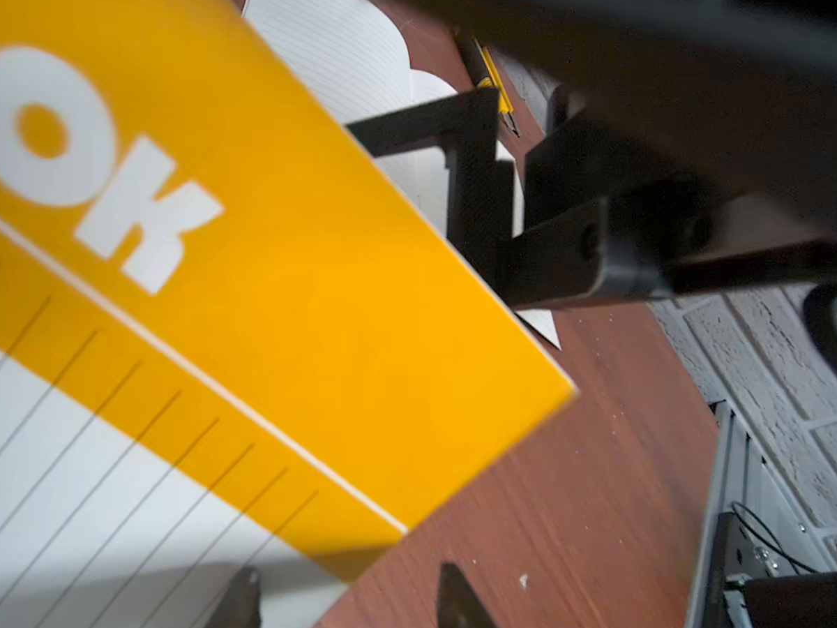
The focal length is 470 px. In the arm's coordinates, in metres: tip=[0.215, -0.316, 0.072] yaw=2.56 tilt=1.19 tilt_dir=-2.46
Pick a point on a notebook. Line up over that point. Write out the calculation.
Notebook: at (72, 374)
Spot straight below the gripper: (226, 609)
Error right in the picture ~ -0.061 m
Error up in the picture ~ 0.023 m
Picture right, in the arm's axes = (cos(yaw), sin(yaw)) = (cos(2.56), sin(2.56)) = (-0.836, 0.549)
Picture up, in the arm's axes = (-sin(yaw), cos(yaw)) = (-0.549, -0.836)
Move = error right * picture right + error up * picture up = -0.061 * (-0.836, 0.549) + 0.023 * (-0.549, -0.836) = (0.038, -0.053) m
Target = tip + move = (0.215, -0.316) + (0.038, -0.053) = (0.253, -0.369) m
Distance to move = sqrt(0.038**2 + (-0.053)**2) = 0.065 m
Lined up to begin with (within 0.02 m)? 0.065 >= 0.02, so no
